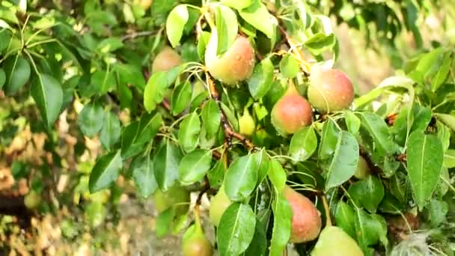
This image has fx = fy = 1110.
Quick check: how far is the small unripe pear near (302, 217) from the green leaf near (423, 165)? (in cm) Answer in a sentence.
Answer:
The straight-line distance between the small unripe pear near (302, 217) and the green leaf near (423, 165) is 14 cm.
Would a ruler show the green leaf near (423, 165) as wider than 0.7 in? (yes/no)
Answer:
yes
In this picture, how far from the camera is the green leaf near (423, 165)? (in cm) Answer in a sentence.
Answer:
The green leaf near (423, 165) is at a depth of 114 cm.
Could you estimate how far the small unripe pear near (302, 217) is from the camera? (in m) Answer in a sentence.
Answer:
Relative to the camera, the small unripe pear near (302, 217) sits at a depth of 1.15 m.
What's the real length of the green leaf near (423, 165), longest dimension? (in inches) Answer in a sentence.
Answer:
Judging from the image, the green leaf near (423, 165) is about 3 in long.
